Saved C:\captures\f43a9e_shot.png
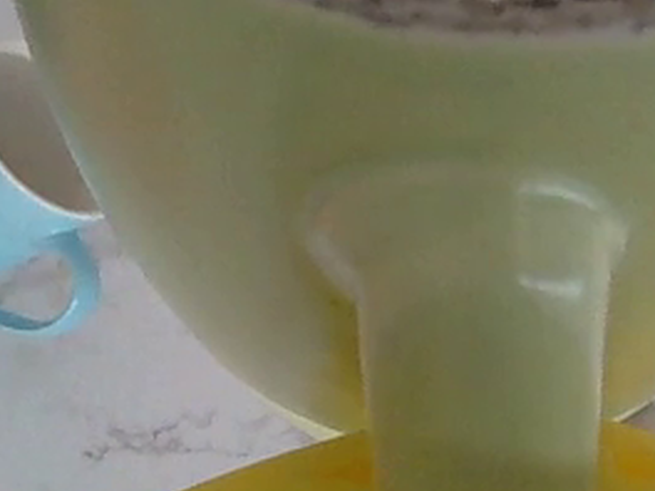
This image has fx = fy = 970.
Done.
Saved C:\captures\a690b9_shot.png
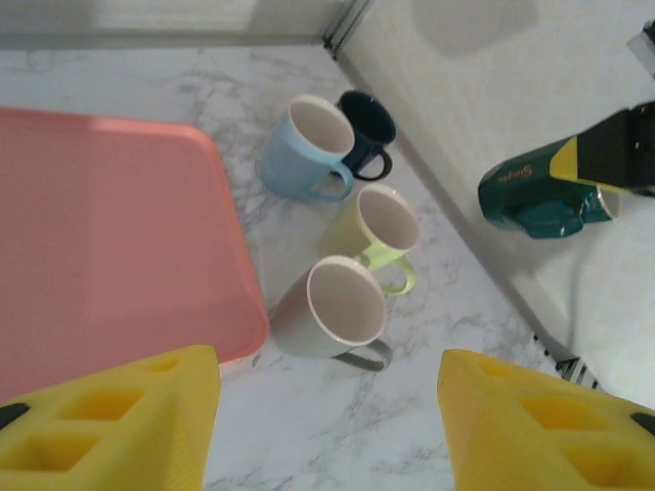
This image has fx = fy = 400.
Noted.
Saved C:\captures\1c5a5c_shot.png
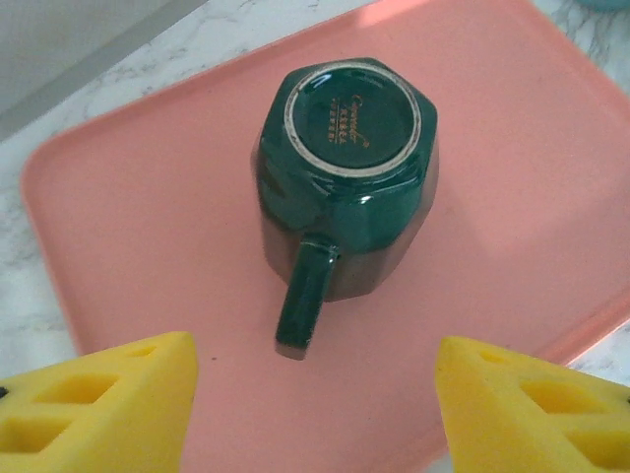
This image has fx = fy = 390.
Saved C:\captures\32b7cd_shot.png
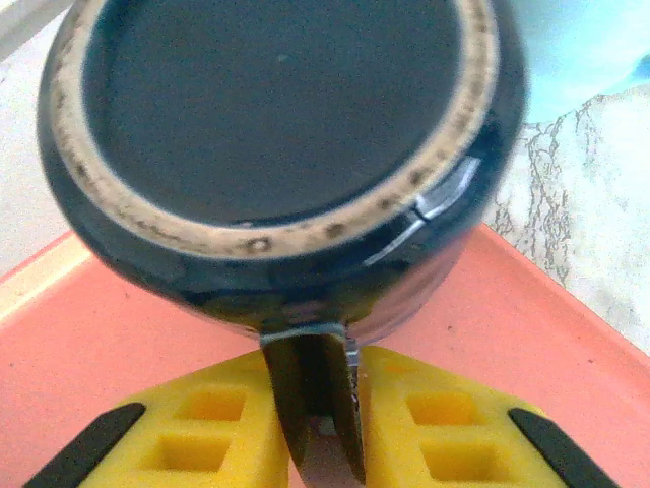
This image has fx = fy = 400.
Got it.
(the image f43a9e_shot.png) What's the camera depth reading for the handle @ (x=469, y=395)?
0.055 meters

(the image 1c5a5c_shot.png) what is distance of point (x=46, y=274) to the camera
0.225 meters

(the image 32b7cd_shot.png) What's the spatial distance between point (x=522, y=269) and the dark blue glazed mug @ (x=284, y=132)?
0.110 meters

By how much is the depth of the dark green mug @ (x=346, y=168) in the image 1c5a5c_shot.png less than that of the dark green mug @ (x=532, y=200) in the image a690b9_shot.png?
0.243 meters

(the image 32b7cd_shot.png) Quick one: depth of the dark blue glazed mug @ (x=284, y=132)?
0.058 meters

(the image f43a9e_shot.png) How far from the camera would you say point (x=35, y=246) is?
0.415 meters

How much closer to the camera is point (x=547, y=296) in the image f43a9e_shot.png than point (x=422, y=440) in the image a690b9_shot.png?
0.385 meters

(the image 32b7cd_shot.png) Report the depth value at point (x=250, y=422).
0.061 meters

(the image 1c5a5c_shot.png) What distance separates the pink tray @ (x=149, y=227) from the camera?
0.233 meters

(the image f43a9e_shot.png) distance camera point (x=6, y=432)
0.466 meters

